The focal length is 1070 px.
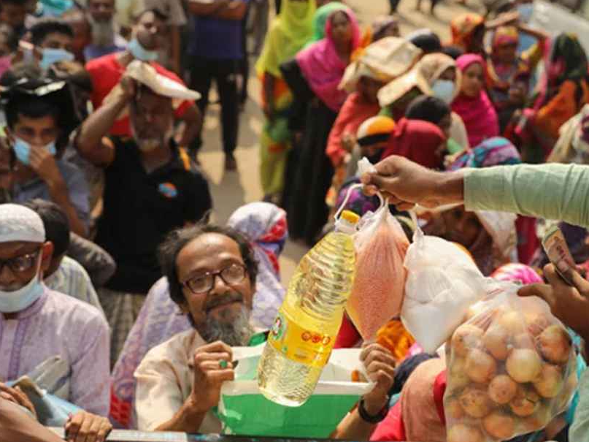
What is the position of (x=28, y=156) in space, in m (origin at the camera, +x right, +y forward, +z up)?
(-1.21, 4.94, 0.29)

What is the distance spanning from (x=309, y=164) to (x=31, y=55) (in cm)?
212

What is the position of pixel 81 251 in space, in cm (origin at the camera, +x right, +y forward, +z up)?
(-89, 454, -13)

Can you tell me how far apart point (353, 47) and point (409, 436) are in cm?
539

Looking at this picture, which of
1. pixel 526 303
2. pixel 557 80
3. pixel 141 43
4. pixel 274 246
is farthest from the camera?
pixel 557 80

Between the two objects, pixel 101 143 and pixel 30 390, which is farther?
pixel 101 143

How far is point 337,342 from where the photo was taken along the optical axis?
3.70 m

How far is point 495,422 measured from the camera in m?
2.29

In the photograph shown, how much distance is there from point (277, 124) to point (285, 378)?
5.93 metres

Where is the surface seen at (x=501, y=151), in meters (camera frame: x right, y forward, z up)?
(1.03, 5.30, 0.35)

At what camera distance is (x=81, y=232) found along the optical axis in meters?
4.93

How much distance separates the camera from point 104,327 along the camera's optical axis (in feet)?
12.5

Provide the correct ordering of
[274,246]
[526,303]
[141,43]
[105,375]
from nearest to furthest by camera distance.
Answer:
[526,303], [105,375], [274,246], [141,43]

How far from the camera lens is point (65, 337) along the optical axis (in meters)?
3.75

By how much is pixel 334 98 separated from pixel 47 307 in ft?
14.0

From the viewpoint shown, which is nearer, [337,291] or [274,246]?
[337,291]

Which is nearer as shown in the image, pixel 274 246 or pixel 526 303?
pixel 526 303

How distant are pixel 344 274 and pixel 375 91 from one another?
4.46m

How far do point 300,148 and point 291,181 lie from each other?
35cm

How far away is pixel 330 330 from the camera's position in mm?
2470

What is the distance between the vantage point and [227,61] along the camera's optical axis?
9.49 meters

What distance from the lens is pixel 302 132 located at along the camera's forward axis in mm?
8176

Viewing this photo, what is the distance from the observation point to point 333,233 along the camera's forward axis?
2512mm
